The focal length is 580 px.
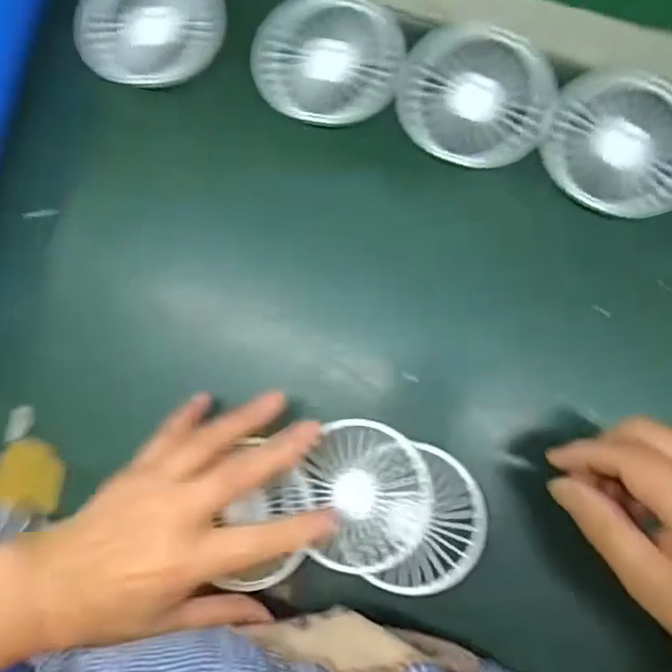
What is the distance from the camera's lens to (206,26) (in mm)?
395

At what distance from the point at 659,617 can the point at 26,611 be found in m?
0.30

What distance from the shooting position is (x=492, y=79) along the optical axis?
1.212 feet

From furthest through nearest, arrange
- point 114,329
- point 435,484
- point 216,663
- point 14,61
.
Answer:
point 114,329 → point 14,61 → point 435,484 → point 216,663

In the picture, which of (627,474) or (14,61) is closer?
(627,474)

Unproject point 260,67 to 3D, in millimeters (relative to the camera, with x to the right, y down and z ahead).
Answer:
(-51, -181, 388)

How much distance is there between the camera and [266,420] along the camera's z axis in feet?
1.08

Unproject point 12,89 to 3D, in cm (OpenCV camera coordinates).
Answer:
(-22.9, -17.4, 40.9)

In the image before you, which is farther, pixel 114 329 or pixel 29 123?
pixel 114 329

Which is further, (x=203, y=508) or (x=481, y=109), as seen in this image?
(x=481, y=109)

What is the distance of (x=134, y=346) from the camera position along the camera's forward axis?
57.1cm

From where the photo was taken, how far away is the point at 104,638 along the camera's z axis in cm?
29.0

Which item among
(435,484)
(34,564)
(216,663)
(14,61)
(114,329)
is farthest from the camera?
(114,329)

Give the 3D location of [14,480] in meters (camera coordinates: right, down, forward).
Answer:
(-0.211, 0.095, 0.380)

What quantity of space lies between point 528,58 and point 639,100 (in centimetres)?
7.3

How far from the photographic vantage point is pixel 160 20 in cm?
39.6

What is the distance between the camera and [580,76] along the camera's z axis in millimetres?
359

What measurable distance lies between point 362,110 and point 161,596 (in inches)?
12.35

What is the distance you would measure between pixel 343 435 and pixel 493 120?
0.22 metres

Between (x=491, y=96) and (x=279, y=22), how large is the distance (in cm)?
14.8

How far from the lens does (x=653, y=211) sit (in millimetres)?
354

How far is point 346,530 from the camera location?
13.44 inches

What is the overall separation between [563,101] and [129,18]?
295 millimetres
